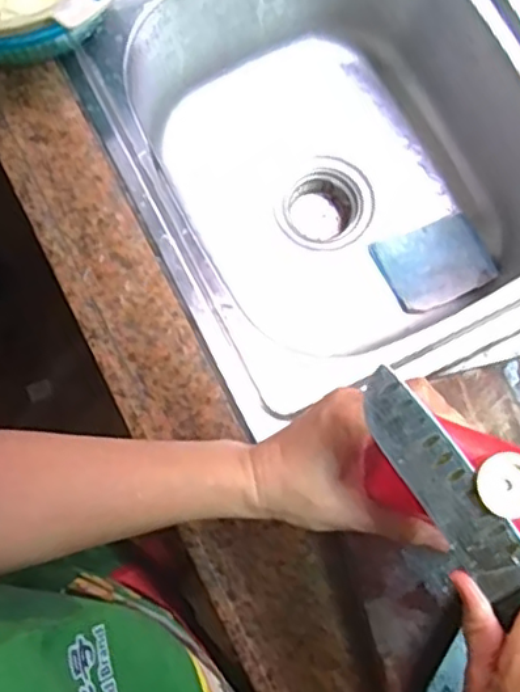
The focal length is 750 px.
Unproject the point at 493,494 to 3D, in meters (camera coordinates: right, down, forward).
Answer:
(0.116, 0.074, 0.378)

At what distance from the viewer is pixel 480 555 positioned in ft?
1.24

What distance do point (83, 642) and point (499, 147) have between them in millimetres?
724

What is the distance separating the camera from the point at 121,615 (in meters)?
0.33

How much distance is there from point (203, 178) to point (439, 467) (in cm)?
54.0

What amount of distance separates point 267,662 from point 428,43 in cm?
65.0

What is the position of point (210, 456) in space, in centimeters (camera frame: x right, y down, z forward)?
(-3.0, 6.6, 44.4)

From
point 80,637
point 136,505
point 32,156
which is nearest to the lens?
point 80,637

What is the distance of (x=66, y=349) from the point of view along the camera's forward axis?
133.6 centimetres

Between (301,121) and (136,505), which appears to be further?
(301,121)

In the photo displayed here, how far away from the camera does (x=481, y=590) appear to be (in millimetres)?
377

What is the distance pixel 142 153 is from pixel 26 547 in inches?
14.66

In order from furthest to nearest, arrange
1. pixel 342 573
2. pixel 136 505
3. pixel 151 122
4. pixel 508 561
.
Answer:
pixel 151 122
pixel 342 573
pixel 136 505
pixel 508 561

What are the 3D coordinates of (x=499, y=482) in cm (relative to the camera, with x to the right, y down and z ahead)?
(11.9, 6.8, 37.9)

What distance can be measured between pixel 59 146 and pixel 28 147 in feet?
0.09

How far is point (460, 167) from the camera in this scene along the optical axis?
86.4 cm

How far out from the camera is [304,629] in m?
0.56

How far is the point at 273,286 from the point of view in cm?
83.3

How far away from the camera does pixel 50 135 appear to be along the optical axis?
2.044ft

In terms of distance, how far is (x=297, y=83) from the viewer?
83.8cm

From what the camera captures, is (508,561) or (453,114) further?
(453,114)

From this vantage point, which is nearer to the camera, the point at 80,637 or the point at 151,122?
the point at 80,637

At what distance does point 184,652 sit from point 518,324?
379 millimetres
